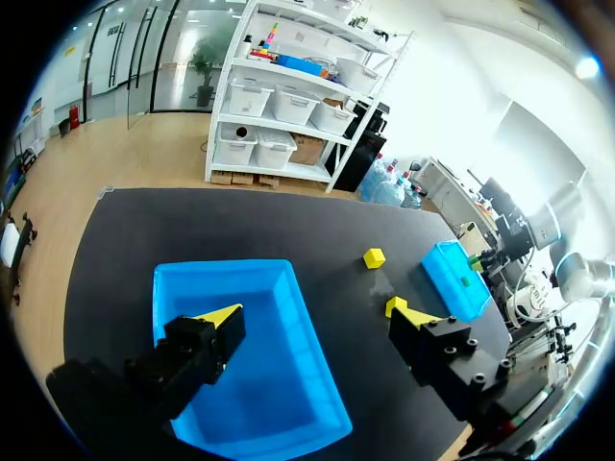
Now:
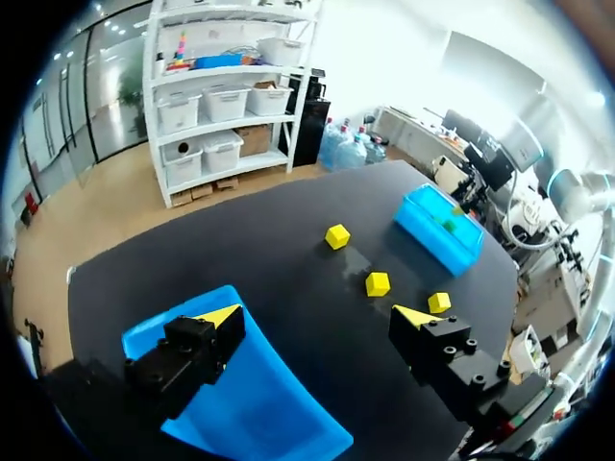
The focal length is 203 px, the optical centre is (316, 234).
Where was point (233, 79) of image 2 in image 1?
[307, 86]
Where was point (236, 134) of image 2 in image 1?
[292, 139]
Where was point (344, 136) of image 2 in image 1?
[388, 176]
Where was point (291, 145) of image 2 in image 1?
[338, 167]
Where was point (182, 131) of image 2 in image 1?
[245, 116]
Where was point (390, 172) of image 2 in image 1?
[427, 220]
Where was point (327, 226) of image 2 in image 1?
[368, 246]
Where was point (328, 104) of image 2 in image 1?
[383, 140]
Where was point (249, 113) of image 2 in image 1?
[310, 124]
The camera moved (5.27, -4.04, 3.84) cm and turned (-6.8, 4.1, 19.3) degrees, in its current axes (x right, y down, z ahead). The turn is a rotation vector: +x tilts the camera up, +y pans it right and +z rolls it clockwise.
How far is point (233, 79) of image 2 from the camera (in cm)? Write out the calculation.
Match in image 1: (307, 86)
Lens distortion: too large to triangulate
Estimated depth ~ 120.6 cm
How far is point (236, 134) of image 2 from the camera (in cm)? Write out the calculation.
Match in image 1: (292, 139)
Lens distortion: too large to triangulate
Estimated depth ~ 135.8 cm
